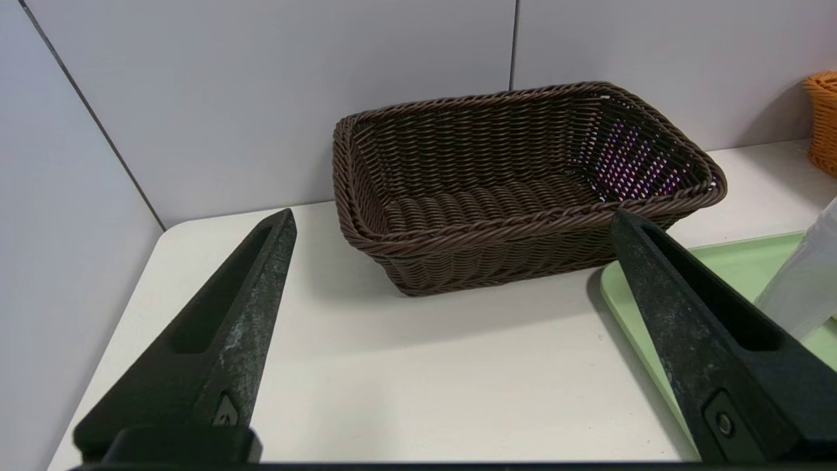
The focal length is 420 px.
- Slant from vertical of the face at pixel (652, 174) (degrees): 11°
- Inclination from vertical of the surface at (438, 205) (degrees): 89°
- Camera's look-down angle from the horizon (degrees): 42°
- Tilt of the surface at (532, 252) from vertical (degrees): 21°
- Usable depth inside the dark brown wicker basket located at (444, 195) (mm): 96 mm
